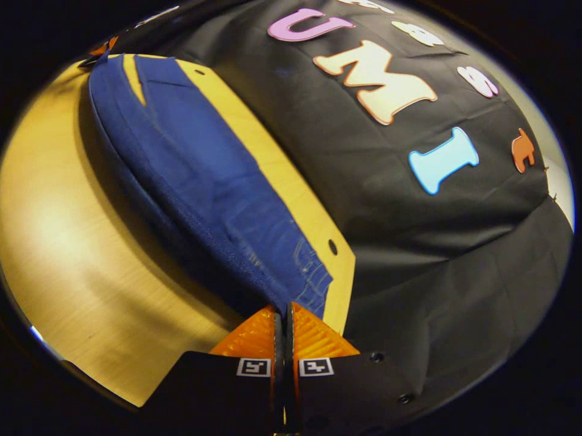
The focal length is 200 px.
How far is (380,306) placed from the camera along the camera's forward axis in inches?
28.67

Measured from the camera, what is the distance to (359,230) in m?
0.701

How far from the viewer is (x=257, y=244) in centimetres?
31.2

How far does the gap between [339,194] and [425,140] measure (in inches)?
14.53

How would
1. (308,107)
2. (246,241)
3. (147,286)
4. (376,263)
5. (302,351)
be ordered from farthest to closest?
(376,263), (308,107), (246,241), (147,286), (302,351)

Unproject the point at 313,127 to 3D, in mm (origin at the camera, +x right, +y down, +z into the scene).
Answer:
(74, -337, 568)

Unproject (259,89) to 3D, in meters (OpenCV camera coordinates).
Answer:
(-0.119, -0.574, 0.597)

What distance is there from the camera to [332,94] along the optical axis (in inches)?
20.27

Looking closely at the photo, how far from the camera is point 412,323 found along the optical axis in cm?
55.8

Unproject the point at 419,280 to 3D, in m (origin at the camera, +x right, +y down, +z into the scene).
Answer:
(0.576, 0.310, 0.680)

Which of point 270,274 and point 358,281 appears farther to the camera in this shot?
point 358,281

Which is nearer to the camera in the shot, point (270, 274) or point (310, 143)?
point (270, 274)

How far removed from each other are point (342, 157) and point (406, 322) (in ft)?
2.529

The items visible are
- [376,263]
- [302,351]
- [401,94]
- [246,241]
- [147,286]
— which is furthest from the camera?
[376,263]

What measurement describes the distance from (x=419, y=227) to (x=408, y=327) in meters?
0.464

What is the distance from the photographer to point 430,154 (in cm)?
46.7

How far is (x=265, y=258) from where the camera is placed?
308 millimetres

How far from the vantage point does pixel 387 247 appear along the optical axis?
0.719m

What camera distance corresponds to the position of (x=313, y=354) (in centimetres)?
6.8

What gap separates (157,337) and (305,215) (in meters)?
0.469

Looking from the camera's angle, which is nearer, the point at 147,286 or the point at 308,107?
the point at 147,286

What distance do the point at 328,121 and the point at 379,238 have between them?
52.3 centimetres

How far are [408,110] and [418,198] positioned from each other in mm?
334
